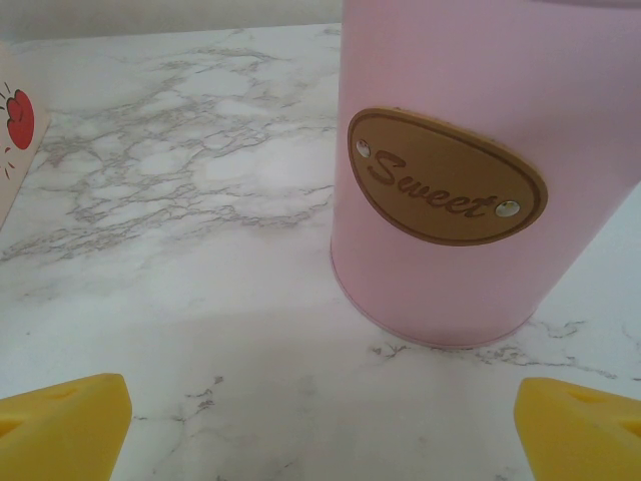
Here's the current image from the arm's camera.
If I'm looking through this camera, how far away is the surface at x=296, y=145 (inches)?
10.2 in
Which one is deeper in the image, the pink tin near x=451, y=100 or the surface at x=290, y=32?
the surface at x=290, y=32
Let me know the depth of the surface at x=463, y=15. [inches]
3.0 in
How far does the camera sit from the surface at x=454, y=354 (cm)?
16.7 cm
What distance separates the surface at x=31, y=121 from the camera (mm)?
251 mm
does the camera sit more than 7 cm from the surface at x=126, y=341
yes
